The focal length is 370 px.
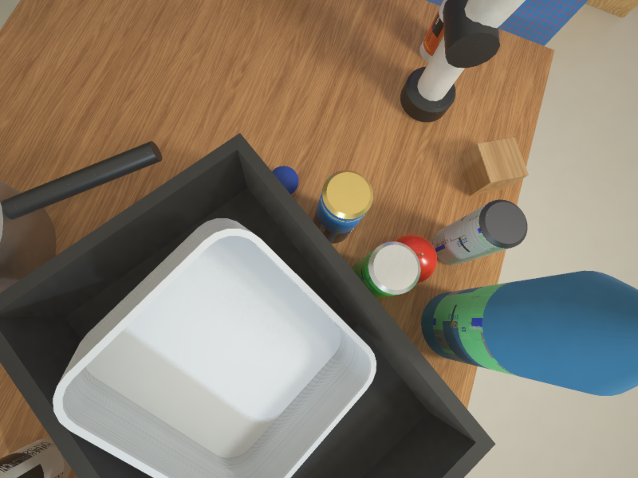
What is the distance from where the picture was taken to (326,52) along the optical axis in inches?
22.17

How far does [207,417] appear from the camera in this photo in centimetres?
40.7

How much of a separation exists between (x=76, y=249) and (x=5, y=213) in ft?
0.33

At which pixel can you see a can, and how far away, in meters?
[481,233], 0.387 meters

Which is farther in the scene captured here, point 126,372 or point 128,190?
point 128,190

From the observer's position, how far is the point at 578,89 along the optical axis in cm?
165.3

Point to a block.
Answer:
(493, 166)

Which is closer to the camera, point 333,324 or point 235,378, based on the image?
point 235,378

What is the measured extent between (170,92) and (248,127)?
0.12 metres

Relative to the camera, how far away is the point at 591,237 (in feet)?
4.95

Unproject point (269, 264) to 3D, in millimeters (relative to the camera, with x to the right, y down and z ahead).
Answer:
(-54, 28, 405)

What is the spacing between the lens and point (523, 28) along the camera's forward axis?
65.8cm

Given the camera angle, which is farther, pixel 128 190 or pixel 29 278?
pixel 128 190

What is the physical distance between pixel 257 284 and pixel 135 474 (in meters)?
0.22

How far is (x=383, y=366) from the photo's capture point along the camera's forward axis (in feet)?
1.55

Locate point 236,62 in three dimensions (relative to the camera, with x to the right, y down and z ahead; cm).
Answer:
(-12.1, -26.0, 54.5)

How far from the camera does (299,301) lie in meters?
0.42

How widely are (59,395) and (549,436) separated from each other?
1.58 meters

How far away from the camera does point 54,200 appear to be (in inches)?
15.18
